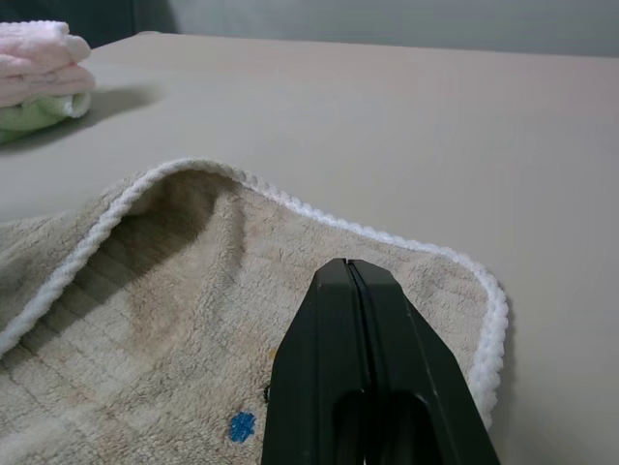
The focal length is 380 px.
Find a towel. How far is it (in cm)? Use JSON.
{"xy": [37, 47], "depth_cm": 33.1}
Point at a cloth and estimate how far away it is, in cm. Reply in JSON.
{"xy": [40, 111], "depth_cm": 36.0}
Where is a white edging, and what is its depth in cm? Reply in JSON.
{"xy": [485, 380], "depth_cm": 15.0}
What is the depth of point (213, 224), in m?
0.23
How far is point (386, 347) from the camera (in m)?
0.06
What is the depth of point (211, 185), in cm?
24.9
